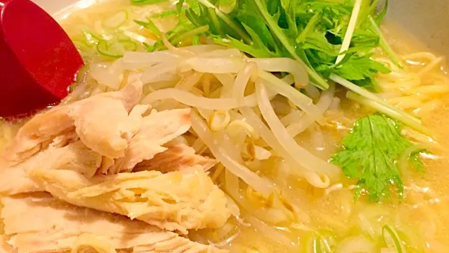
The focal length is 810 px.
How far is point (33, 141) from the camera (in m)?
0.233
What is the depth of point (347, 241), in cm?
22.6
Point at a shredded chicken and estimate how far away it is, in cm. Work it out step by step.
Location: (90, 233)
Endpoints: (3, 217), (224, 252)
Size in the image = √((224 - 3)² + (252 - 217)²) = 224 px
True size ≈ 6.0 cm
Depth = focal length · true size / size in the image = 810 · 6.0 / 224 = 21.7 cm
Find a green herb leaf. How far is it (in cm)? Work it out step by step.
Location: (374, 155)
Endpoints: (370, 114), (379, 199)
Size in the image = √((379 - 370)² + (199 - 114)²) = 85 px
True size ≈ 2.6 cm
Depth = focal length · true size / size in the image = 810 · 2.6 / 85 = 24.8 cm
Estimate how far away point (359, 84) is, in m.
0.264
